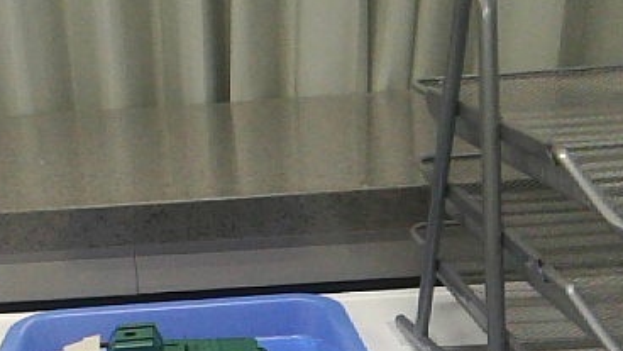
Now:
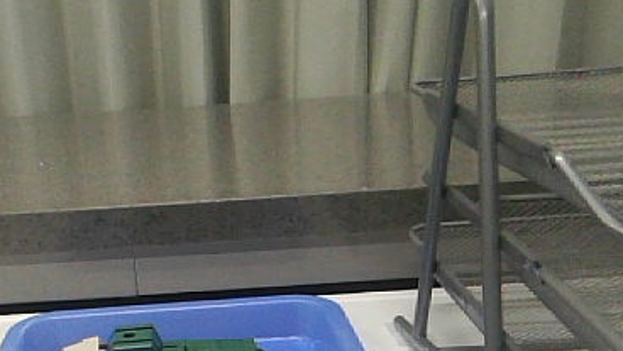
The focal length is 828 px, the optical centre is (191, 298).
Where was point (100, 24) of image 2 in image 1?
[101, 22]
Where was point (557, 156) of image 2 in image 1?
[560, 154]
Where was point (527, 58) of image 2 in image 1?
[529, 56]
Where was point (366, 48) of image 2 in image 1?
[368, 46]
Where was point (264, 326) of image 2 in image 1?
[266, 325]
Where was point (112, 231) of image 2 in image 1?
[113, 229]
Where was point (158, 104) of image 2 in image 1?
[159, 102]
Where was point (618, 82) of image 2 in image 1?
[621, 80]
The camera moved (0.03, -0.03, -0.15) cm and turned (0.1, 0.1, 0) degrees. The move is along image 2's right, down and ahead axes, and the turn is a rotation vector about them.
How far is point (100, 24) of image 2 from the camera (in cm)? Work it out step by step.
In image 1: (101, 22)
Lens distortion: small
Corrected for the turn = (101, 22) rotated by (-0.1, -0.1, 0) degrees = (100, 24)
Shift in x = 100 − 100 = 0 px, too small to triangulate
Estimated depth ≈ 118.6 cm
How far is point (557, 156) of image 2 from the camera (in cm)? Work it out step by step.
In image 1: (560, 154)
Lens distortion: small
Corrected for the turn = (560, 154) rotated by (-0.1, -0.1, 0) degrees = (558, 156)
Shift in x = 558 − 557 = 1 px, too small to triangulate
Estimated depth ≈ 38.5 cm
